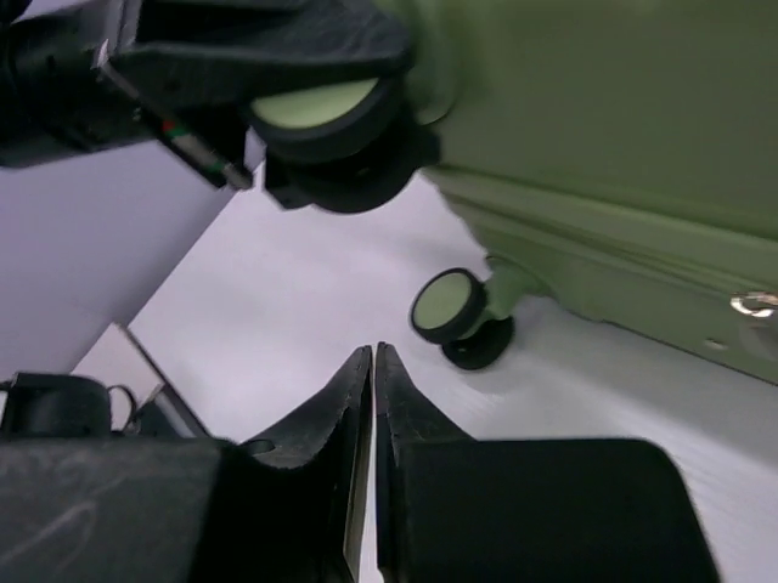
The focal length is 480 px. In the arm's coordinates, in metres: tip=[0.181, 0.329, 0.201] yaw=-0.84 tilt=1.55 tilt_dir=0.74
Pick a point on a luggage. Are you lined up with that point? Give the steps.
Luggage: pixel (605, 130)
Where the gripper would land if lowered straight down: (542, 499)
Error right in the picture ≈ 0.086 m
Error up in the picture ≈ 0.064 m
Picture right, in the arm's axes = (cos(yaw), sin(yaw)) = (cos(-0.84), sin(-0.84)) = (0.667, -0.745)
Picture up, in the arm's axes = (-sin(yaw), cos(yaw)) = (0.745, 0.667)
Move = error right · picture right + error up · picture up = 0.086 · (0.667, -0.745) + 0.064 · (0.745, 0.667) = (0.105, -0.021) m
Target = tip + move = (0.181, 0.329) + (0.105, -0.021) = (0.286, 0.308) m
Distance to move = √(0.105² + (-0.021)²) = 0.107 m
Lined up (within 0.02 m)? 0.107 ≥ 0.02, so no
